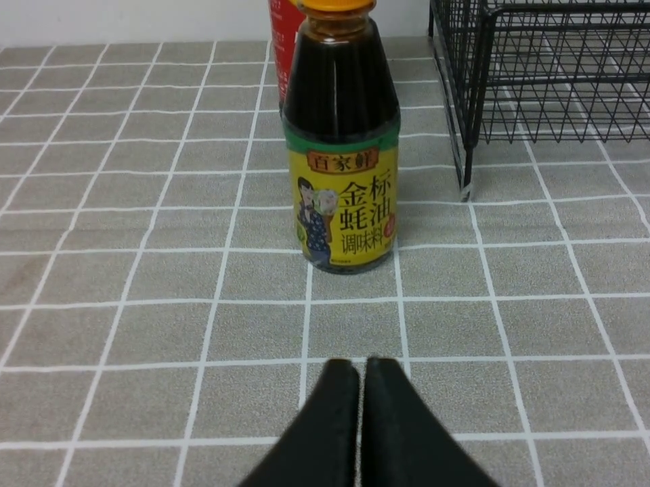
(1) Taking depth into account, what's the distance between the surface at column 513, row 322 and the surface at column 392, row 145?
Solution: Around 10.8 cm.
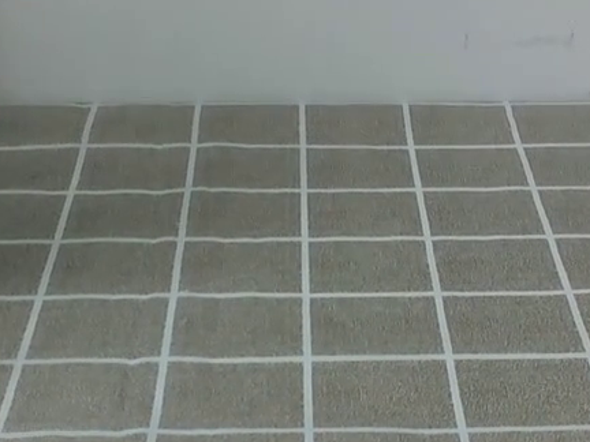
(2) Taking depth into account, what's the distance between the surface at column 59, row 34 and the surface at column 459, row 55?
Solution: Around 18.6 cm.
